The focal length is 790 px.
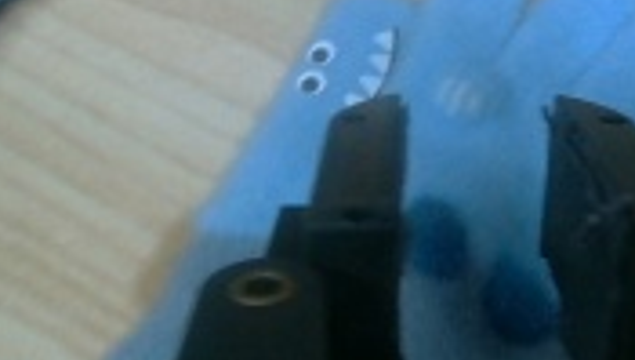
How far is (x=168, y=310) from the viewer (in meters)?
0.131

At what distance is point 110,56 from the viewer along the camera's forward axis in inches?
6.77

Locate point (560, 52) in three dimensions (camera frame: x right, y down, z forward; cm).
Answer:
(4.6, -2.4, 14.3)

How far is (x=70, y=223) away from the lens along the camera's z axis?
0.158 meters

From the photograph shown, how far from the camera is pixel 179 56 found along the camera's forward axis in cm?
16.9

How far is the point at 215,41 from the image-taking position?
0.554 ft

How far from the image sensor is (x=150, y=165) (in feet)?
0.524

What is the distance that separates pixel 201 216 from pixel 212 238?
0.013 m

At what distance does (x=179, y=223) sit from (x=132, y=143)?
21mm

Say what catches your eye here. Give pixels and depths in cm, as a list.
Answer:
- blue glove [484, 241]: 11.7 cm

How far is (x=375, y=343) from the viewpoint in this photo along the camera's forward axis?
7.5cm

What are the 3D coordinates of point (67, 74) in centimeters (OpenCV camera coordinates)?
(-5.2, -2.2, 17.2)

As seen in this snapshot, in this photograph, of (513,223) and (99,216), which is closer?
(513,223)

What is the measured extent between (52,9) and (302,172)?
0.078 m

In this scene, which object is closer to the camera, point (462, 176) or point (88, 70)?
point (462, 176)

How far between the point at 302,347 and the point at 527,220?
0.064 m

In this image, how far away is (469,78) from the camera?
139 mm

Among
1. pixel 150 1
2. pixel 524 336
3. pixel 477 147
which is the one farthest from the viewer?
pixel 150 1
